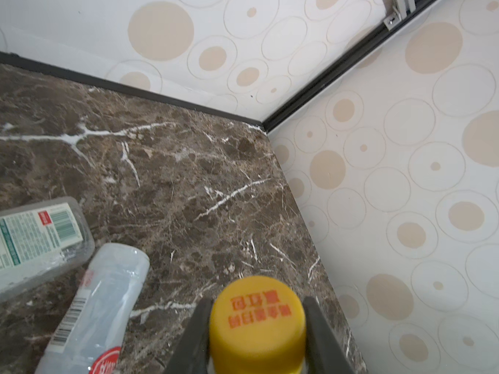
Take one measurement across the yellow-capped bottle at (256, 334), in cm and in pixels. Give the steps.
Physical size ≈ 2.8 cm
Opposite edges: (209, 334), (305, 334)
Apparent size = 305 - 209 = 96 px
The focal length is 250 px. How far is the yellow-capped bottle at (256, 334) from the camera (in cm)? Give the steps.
Distance from the camera = focal length * physical size / apparent size = 250 * 2.8 / 96 = 7.3 cm
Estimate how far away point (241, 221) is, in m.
0.48
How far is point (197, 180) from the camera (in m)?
0.45
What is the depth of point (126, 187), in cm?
34.3
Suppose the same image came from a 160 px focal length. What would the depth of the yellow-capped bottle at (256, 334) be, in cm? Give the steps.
Distance from the camera = focal length * physical size / apparent size = 160 * 2.8 / 96 = 4.7 cm
